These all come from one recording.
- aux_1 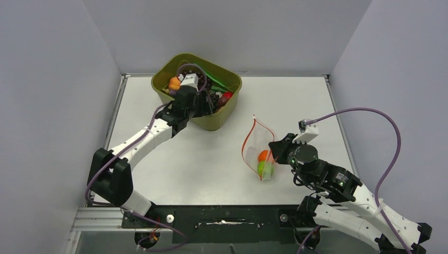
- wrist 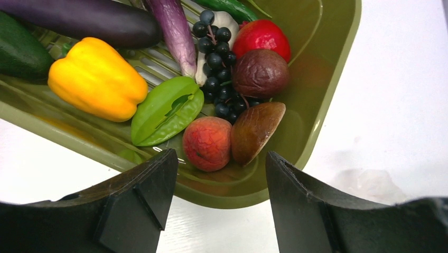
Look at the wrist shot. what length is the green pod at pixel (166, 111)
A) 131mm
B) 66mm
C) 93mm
C
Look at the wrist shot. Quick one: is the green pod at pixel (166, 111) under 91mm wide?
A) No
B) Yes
B
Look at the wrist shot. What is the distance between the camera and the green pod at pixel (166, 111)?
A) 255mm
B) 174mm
A
